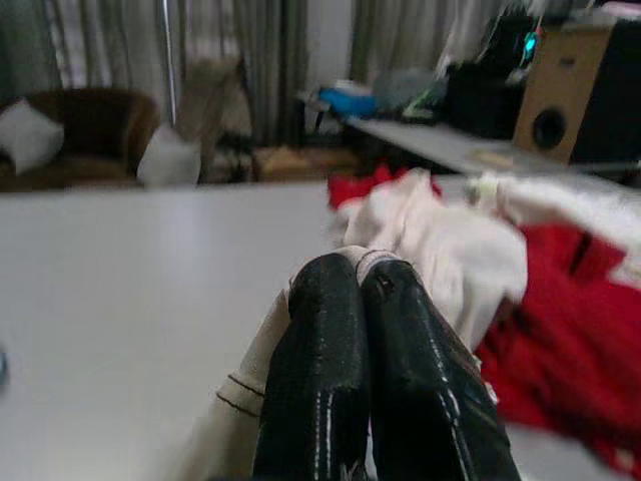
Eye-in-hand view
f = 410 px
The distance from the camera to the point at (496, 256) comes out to 0.382 m.
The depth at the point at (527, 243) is 0.431 m.
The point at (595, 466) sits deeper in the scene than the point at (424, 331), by 0.223 m.
